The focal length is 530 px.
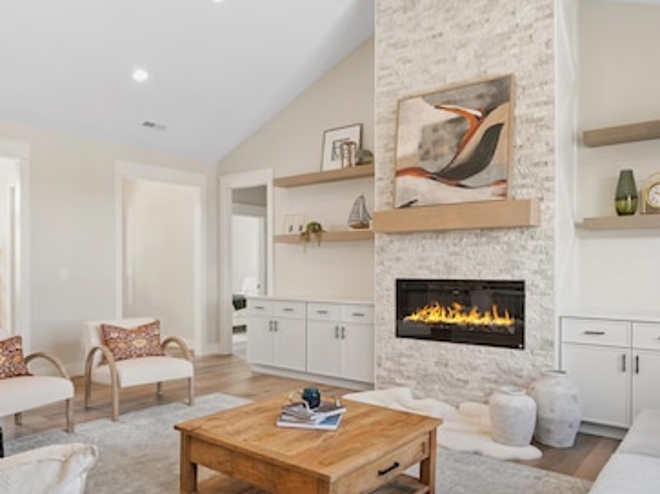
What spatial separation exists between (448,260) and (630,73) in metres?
2.05

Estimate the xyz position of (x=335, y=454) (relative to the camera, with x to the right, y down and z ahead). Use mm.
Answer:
(19, 899, 2238)

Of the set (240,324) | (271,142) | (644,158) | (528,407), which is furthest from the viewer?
(240,324)

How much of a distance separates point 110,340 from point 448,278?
2.89m

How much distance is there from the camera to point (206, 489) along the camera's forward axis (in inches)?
104

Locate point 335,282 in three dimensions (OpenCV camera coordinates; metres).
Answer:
(0.05, 0.42, 6.09)

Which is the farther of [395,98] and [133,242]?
[133,242]

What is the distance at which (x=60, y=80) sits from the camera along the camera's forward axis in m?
4.92

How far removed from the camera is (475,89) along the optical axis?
4.45 meters

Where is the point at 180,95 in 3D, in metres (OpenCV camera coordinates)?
(-1.62, -1.63, 5.71)

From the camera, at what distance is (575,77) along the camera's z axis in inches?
179

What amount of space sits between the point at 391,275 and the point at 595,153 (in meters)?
1.95

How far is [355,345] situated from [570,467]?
2.32 metres

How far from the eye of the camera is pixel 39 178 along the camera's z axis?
5.38 m

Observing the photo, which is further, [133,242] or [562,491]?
[133,242]

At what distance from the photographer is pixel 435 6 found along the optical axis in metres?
4.70

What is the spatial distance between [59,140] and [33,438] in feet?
10.8

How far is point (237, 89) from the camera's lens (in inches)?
234

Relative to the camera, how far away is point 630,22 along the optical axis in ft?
14.5

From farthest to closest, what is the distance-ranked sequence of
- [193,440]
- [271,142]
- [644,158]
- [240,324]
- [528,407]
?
[240,324]
[271,142]
[644,158]
[528,407]
[193,440]

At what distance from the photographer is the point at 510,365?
13.8 ft

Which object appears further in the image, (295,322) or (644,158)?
(295,322)

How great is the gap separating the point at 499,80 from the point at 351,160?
1.93 meters
